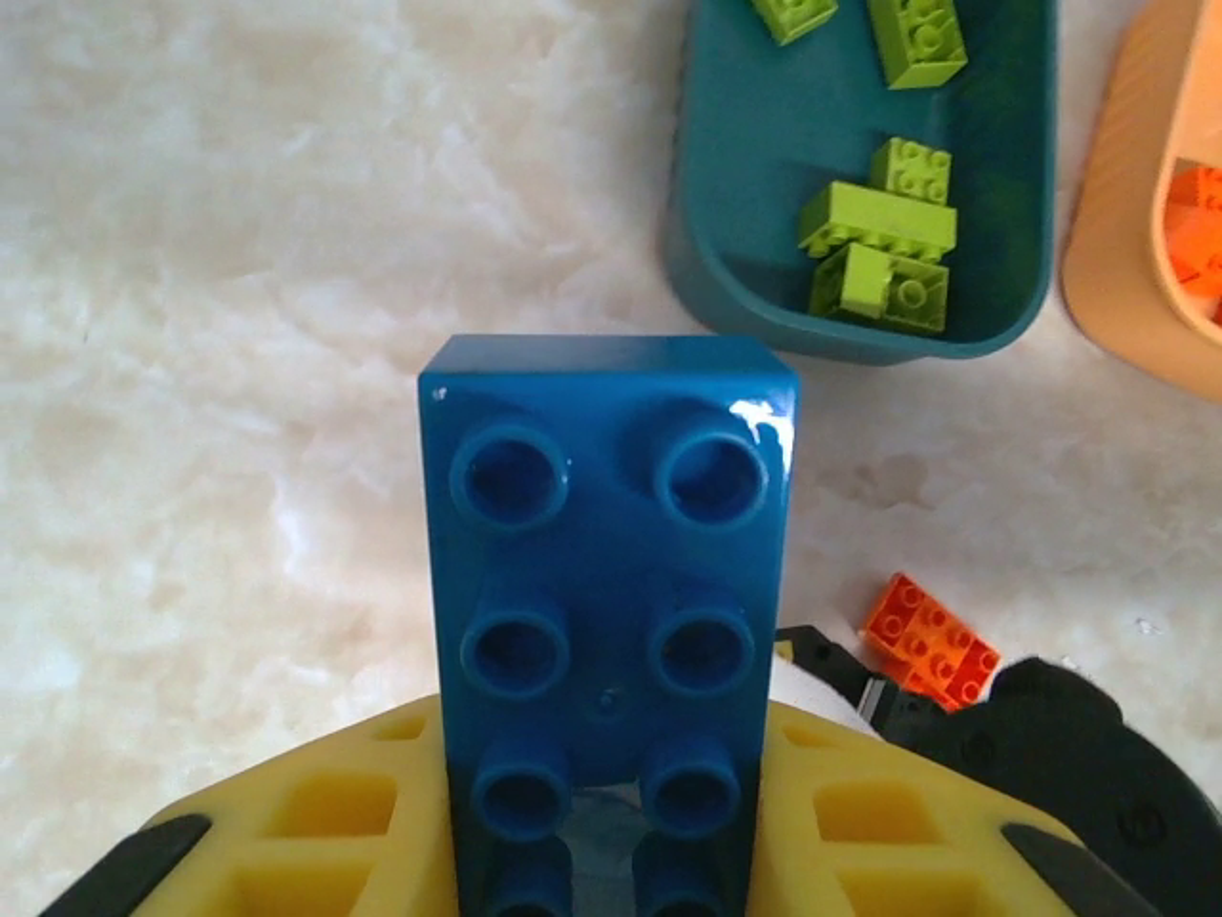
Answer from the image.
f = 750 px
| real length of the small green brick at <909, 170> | 3.8 centimeters |
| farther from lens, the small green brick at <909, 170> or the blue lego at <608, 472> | the small green brick |
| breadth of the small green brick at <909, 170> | 2.5 centimeters |
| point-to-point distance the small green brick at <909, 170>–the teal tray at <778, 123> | 6.7 centimeters |
